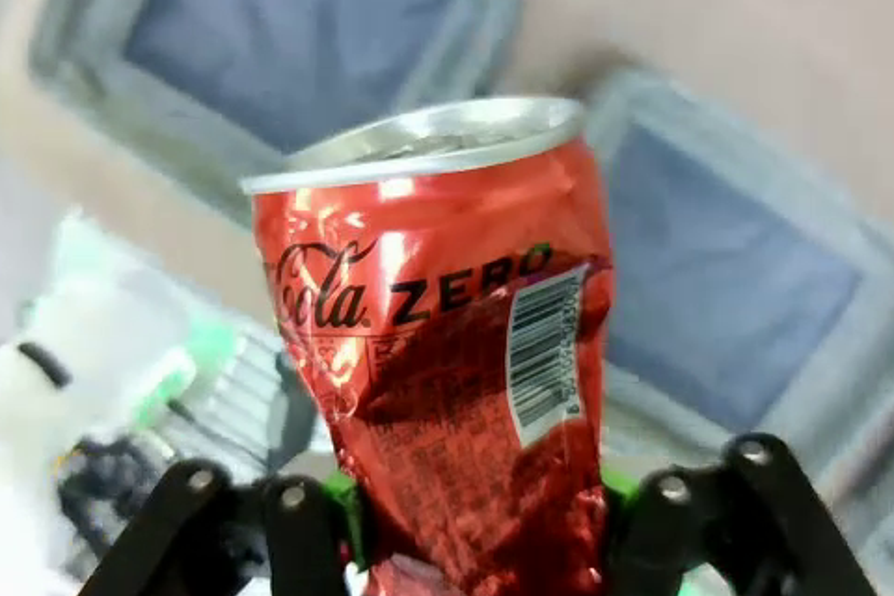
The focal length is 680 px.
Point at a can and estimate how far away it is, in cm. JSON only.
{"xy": [433, 241], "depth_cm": 9.4}
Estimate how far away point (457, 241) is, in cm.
9.5
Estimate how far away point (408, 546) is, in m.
0.112
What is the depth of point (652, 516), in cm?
9.6
